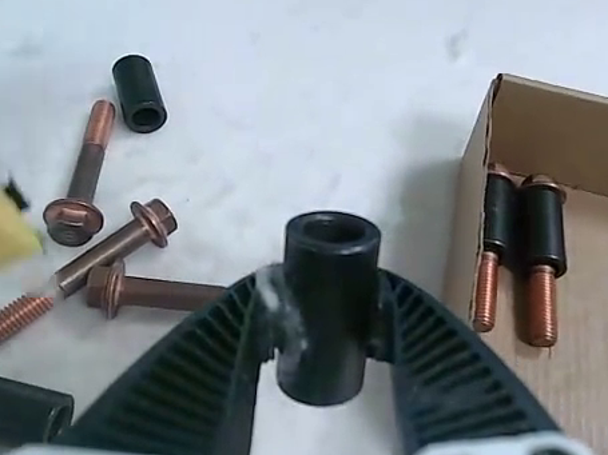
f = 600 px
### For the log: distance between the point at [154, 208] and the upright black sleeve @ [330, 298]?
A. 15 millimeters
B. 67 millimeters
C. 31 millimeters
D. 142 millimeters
D

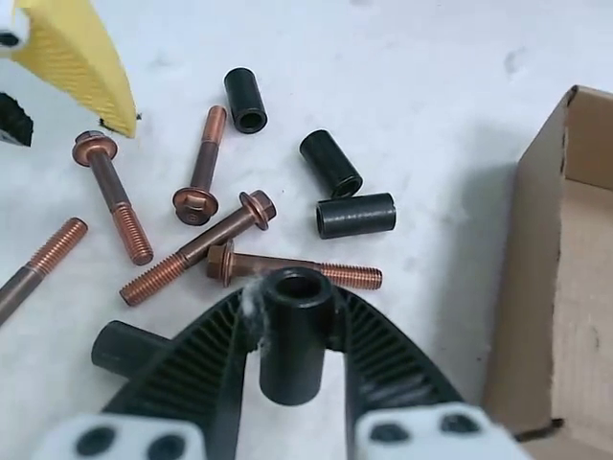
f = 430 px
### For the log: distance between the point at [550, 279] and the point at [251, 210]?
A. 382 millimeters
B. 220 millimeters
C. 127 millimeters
C

